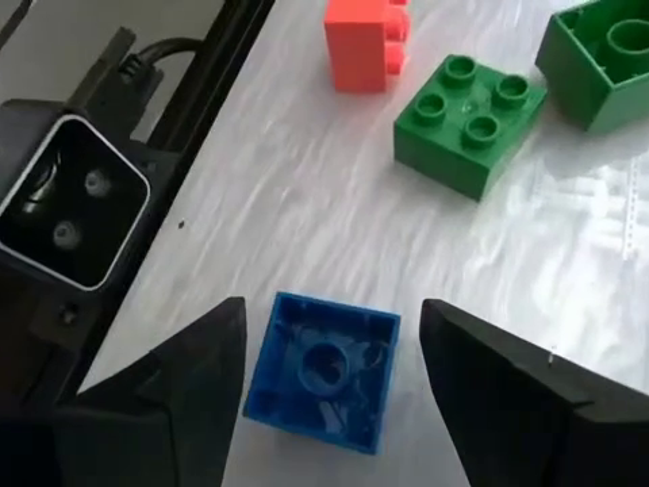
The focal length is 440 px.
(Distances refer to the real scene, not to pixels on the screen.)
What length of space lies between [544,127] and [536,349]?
95mm

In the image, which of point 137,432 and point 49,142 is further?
point 49,142

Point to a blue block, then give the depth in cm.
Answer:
(321, 371), 10.6 cm

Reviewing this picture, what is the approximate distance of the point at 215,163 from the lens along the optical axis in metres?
0.163

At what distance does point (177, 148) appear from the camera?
0.165 meters

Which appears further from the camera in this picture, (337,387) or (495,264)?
(495,264)

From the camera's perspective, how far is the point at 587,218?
13.3 centimetres

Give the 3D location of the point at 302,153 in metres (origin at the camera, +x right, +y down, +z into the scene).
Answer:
(-0.008, -0.032, 0.158)

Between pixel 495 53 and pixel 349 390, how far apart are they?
131mm

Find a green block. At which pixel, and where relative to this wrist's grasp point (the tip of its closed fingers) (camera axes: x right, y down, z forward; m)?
[464,121], offset (0.038, -0.054, 0.020)

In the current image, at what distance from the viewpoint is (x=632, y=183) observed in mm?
135

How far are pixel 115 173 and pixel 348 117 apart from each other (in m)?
0.083

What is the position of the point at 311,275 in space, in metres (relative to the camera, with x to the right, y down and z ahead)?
(-0.004, 0.010, 0.139)

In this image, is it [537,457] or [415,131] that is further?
[415,131]

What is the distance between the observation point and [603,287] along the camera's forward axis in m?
0.124

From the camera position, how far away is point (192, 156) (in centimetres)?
16.7

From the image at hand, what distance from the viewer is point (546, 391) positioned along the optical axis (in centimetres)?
6.4

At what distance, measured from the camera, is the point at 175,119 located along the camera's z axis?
171 millimetres

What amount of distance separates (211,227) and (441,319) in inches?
3.46
